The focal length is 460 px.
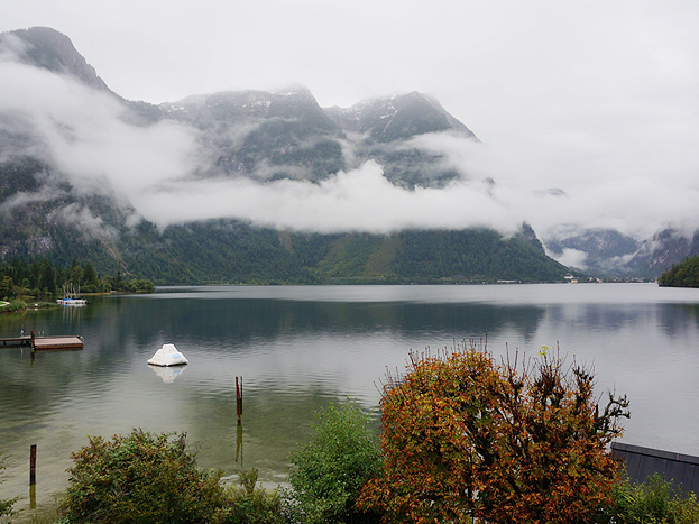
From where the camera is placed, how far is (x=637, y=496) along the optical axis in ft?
42.9

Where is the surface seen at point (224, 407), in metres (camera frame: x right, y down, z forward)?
(-10.63, 12.49, 38.85)

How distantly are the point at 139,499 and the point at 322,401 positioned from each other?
2933 cm

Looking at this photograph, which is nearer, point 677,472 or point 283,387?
point 677,472

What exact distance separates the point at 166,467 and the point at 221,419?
2329cm

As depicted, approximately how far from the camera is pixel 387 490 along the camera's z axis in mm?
13570

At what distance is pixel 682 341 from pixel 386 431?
8234 centimetres

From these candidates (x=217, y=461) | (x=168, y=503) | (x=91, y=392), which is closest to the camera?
(x=168, y=503)

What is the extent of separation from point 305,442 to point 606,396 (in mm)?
28212

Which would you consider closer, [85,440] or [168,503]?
[168,503]

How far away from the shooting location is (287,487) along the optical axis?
22.7 meters

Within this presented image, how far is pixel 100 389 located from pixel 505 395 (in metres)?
43.1

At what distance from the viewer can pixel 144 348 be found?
7136 cm

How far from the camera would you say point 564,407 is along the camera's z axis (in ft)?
46.0

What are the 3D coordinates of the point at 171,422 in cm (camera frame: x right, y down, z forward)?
(-1358, 1225, 3458)

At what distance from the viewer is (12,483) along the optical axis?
23.1 m

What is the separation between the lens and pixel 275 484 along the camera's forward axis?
23.3m

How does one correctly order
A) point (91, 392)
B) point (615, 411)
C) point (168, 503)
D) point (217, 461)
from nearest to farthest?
point (168, 503)
point (615, 411)
point (217, 461)
point (91, 392)

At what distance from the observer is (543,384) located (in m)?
15.1

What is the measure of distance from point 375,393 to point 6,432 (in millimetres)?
29395

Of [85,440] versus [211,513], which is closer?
[211,513]

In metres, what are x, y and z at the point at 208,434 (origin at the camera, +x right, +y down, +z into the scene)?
(-9.81, 12.02, 31.57)

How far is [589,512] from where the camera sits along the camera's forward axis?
43.4 ft
